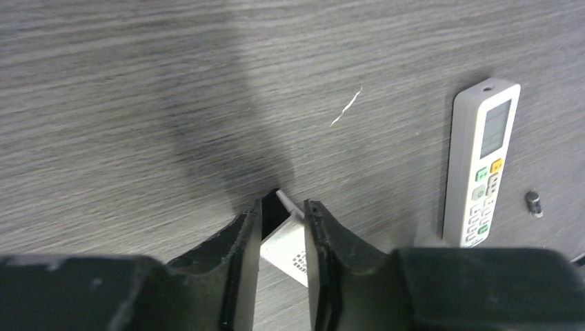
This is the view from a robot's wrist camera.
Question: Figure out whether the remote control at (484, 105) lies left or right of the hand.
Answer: right

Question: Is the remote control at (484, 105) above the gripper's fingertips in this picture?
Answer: yes

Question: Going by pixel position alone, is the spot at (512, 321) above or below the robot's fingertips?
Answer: below

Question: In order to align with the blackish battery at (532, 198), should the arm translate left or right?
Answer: right

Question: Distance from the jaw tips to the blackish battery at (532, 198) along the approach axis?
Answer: 8 cm

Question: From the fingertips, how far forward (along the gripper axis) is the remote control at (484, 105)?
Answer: 6 cm

